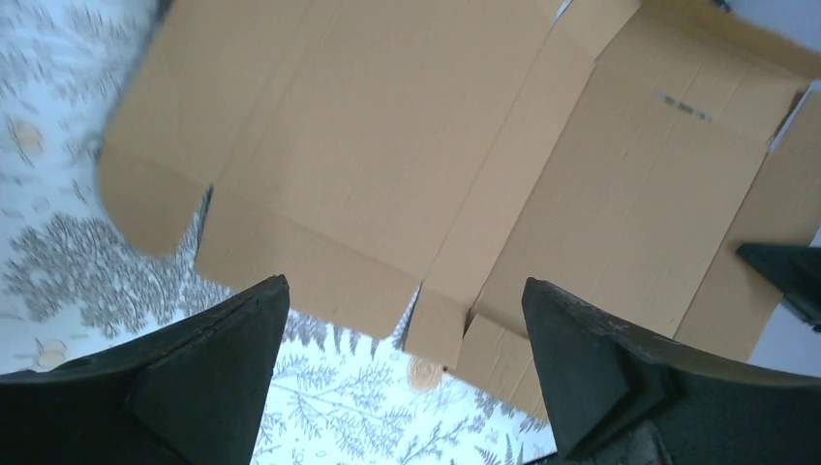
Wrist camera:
Relative to the gripper, how far over to the left or right is the cardboard located at (x=460, y=145)? Roughly is fine. Answer in a sentence.
The left/right gap between the gripper fingers and the cardboard located at (x=460, y=145) measures 4 centimeters right.
Still short of the cardboard located at (x=460, y=145) after the jaws advance 10 centimeters straight ahead? Return a boolean.
True
